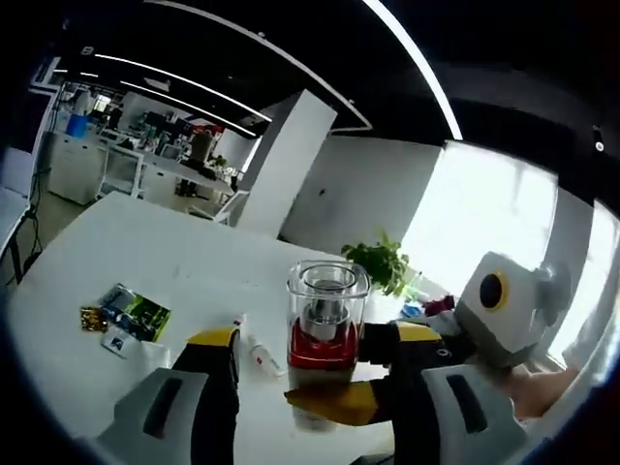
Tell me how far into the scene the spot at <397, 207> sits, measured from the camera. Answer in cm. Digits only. 263.6
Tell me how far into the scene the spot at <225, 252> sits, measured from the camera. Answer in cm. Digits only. 79.9
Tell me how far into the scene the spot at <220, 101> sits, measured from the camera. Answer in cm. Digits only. 455.1
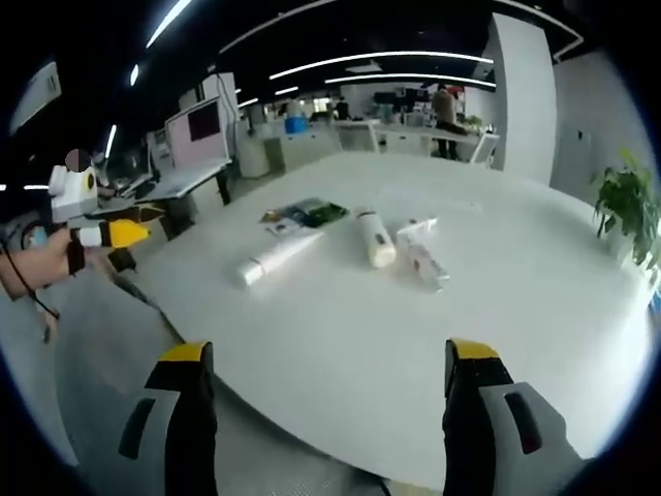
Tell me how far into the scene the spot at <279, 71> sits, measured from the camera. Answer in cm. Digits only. 419.8
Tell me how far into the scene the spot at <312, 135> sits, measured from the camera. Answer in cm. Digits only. 261.8
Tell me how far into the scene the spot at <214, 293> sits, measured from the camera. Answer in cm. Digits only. 33.1
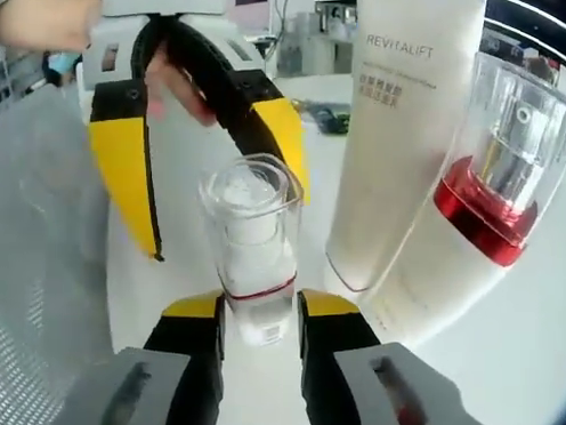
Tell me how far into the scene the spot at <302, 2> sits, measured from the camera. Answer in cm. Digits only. 329.9
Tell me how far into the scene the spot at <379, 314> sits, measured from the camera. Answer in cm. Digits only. 10.5
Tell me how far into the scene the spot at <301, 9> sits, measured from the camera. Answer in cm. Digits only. 337.4
